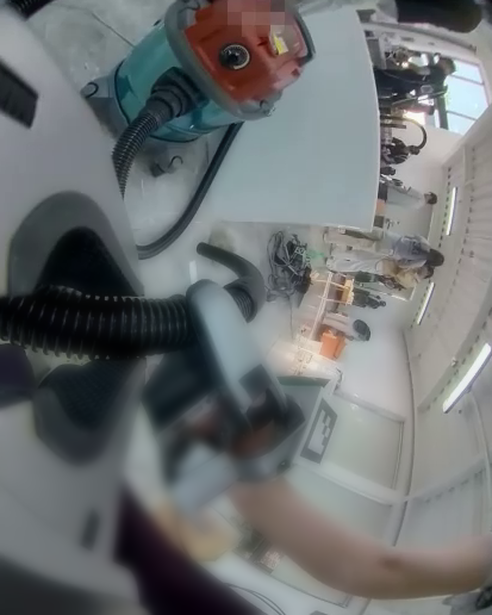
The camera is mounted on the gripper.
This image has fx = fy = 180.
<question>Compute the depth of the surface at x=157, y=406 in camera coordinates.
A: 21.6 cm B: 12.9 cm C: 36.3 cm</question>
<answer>B</answer>
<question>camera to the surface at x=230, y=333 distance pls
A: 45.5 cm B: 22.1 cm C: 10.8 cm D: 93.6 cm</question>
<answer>C</answer>
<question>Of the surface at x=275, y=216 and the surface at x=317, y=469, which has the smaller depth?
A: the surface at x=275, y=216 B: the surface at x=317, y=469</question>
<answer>A</answer>
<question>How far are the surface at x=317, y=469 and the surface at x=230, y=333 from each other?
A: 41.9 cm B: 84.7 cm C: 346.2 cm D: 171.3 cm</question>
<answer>C</answer>
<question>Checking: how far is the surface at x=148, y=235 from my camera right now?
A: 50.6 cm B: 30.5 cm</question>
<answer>A</answer>
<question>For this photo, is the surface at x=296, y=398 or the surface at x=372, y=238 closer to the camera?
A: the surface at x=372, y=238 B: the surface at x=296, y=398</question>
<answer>B</answer>
